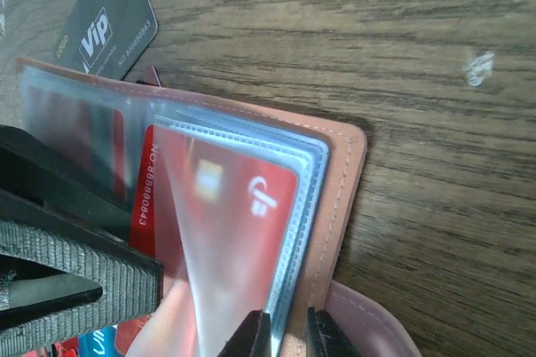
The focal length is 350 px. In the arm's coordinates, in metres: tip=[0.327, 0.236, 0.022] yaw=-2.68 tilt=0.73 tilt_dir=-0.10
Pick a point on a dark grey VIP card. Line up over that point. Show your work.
Dark grey VIP card: pixel (111, 27)
Going straight down, the gripper lands at: (291, 328)
Gap right in the picture ≈ -0.100 m
Gap up in the picture ≈ 0.108 m
Picture right, in the arm's axes = (cos(yaw), sin(yaw)) = (cos(-2.68), sin(-2.68)) = (-0.895, -0.445)
Picture up, in the arm's axes = (-sin(yaw), cos(yaw)) = (0.445, -0.895)
Move = gap right × picture right + gap up × picture up = -0.100 × (-0.895, -0.445) + 0.108 × (0.445, -0.895) = (0.138, -0.052) m
Goal = tip + move = (0.327, 0.236) + (0.138, -0.052) = (0.465, 0.184) m
Length of the move = √(0.138² + (-0.052)²) = 0.147 m
Already lined up (within 0.02 m)? 0.147 ≥ 0.02, so no
